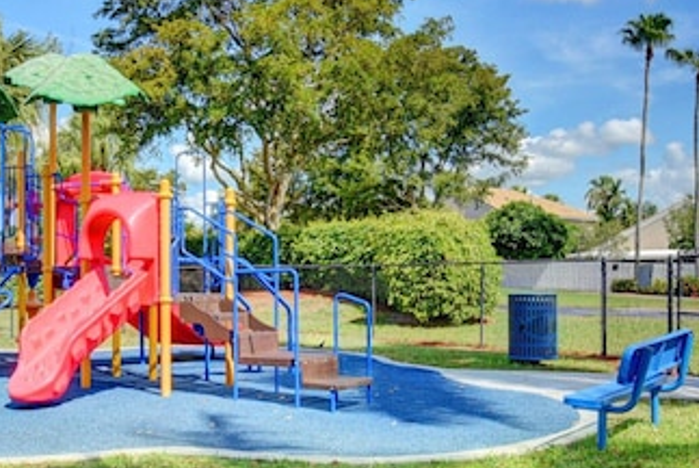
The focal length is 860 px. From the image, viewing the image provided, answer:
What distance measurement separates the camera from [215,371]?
13.4 m

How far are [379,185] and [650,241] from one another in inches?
1765

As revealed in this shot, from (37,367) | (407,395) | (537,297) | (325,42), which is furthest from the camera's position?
(325,42)

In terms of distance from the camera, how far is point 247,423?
8689 mm

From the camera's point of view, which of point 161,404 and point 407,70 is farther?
point 407,70

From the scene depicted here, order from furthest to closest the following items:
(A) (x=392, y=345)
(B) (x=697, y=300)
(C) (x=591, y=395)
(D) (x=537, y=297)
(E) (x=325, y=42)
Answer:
(B) (x=697, y=300) > (E) (x=325, y=42) > (A) (x=392, y=345) > (D) (x=537, y=297) > (C) (x=591, y=395)

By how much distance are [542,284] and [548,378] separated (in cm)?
3746

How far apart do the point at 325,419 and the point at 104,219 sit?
154 inches

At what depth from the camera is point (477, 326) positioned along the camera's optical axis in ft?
78.0

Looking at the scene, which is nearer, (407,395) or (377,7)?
(407,395)

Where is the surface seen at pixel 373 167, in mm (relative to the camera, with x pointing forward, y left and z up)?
(32314, -814, 2411)

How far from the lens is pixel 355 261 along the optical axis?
85.1ft

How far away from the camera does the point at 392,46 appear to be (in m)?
33.5

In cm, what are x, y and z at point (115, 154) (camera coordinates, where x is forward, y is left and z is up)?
(3006, 829, 282)

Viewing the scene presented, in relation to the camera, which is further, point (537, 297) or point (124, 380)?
point (537, 297)

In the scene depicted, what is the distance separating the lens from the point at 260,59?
28676 mm

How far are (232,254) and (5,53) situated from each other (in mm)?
10268

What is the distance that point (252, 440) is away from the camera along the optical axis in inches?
305

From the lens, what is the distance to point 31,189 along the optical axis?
12.9 m

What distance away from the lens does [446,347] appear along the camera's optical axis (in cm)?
1785

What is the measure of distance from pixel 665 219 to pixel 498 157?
107 ft

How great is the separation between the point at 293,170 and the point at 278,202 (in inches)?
52.9
